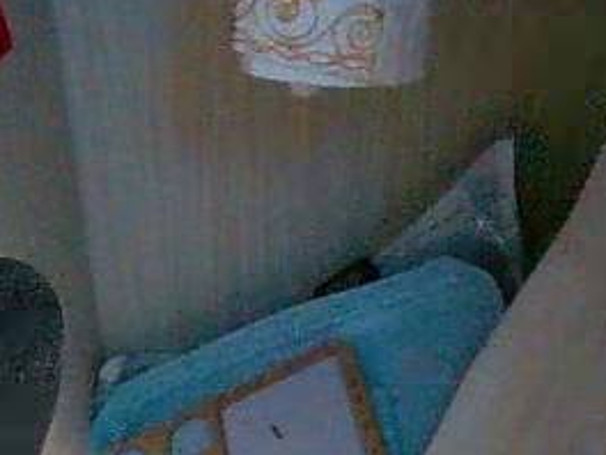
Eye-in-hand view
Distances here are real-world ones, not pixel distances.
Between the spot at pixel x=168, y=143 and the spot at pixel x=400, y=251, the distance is 17.8 centimeters.
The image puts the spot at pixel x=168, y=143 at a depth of 64.2 centimeters.
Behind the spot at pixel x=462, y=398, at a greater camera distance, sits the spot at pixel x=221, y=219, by 13.1 centimeters.
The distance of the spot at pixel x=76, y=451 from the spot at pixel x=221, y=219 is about 19.4 centimeters.
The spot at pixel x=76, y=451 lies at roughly 65.7 centimeters from the camera.
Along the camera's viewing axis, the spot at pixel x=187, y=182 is 65.8 centimeters out.
